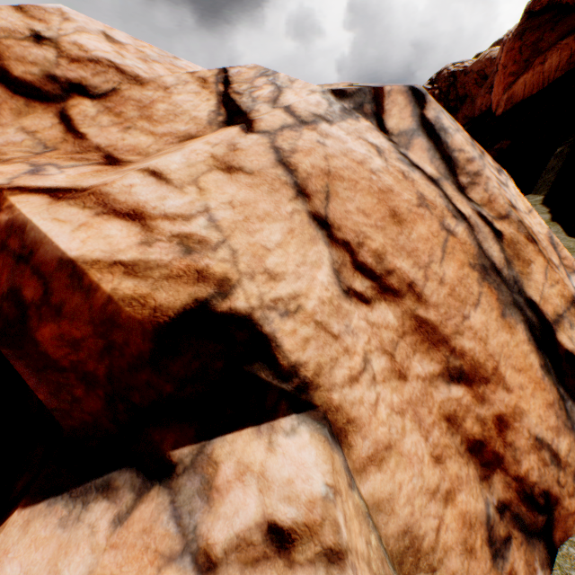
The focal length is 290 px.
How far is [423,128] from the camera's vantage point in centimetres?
525

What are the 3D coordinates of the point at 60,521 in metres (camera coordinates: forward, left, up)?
(2.03, 1.60, -1.65)

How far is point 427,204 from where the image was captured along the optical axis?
4414 millimetres

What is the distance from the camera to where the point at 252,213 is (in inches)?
118

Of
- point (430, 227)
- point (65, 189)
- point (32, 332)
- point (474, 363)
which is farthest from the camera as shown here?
point (430, 227)

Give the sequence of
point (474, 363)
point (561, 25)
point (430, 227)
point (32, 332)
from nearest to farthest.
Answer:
point (32, 332) < point (474, 363) < point (430, 227) < point (561, 25)

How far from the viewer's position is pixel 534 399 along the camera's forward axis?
4.22m

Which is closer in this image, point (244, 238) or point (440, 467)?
point (244, 238)

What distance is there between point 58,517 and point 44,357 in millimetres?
1166

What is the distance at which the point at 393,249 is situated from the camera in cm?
390

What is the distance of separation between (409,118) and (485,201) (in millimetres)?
2059

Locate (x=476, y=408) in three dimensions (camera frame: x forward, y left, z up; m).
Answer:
(3.77, -2.48, -1.59)

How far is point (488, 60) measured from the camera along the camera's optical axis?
37844 mm

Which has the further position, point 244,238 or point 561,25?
point 561,25

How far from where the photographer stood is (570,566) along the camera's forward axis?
3.69m

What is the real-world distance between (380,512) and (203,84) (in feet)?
20.3

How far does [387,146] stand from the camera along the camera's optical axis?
15.8ft

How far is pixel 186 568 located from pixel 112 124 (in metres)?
4.87

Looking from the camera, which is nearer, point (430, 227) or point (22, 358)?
point (22, 358)

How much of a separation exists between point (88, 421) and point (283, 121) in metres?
4.19

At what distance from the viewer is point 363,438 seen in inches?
109

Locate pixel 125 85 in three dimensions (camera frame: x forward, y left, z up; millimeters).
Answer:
(4262, 2404, 2990)

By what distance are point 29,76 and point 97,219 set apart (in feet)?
10.5
